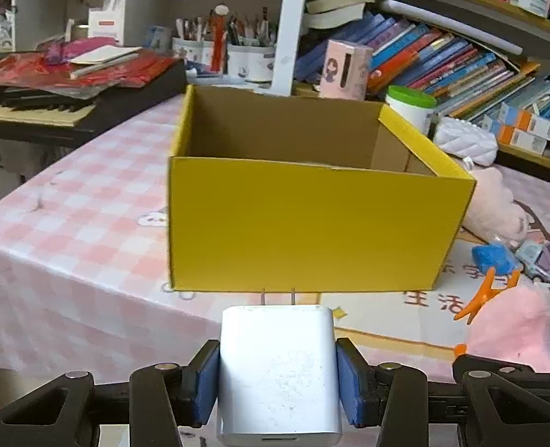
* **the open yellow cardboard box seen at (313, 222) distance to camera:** 12 inches
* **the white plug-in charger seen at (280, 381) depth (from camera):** 5 inches
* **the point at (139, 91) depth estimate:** 27 inches
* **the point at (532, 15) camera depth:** 24 inches
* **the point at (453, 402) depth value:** 3 inches
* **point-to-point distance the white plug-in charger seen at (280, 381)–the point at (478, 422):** 3 inches
